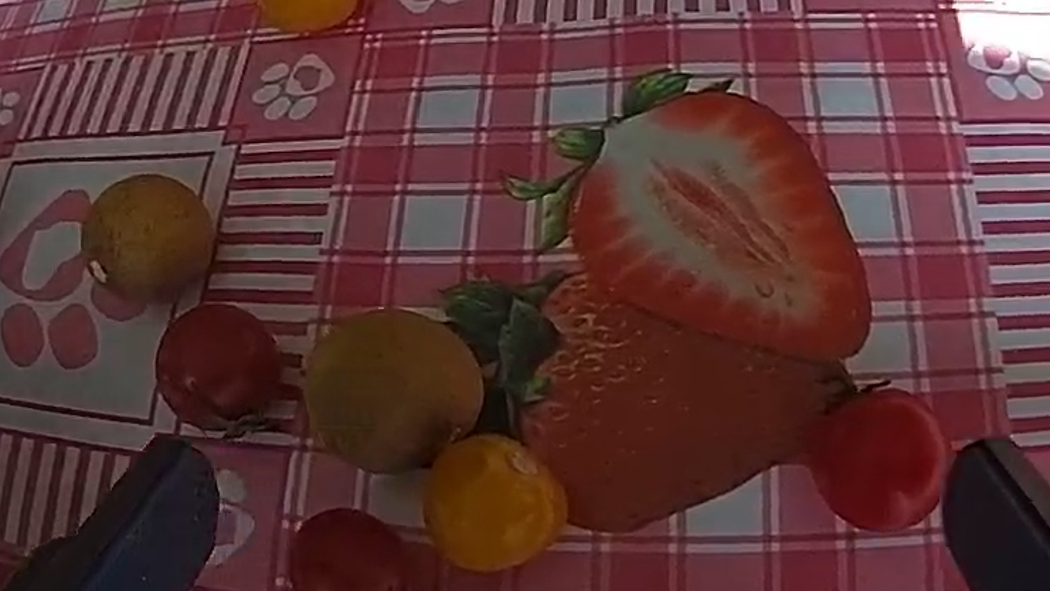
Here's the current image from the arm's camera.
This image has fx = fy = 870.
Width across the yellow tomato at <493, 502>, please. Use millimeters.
21 millimeters.
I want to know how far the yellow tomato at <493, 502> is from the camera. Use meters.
0.120 meters.
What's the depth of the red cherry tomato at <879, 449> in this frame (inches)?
4.8 inches.
